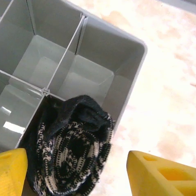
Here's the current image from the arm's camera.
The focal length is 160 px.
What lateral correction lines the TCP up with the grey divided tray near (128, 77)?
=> Right by 4.8 centimetres.
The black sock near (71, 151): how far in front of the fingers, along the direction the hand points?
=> 2.0 centimetres.
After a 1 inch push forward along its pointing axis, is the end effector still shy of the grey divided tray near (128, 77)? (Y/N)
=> Y.
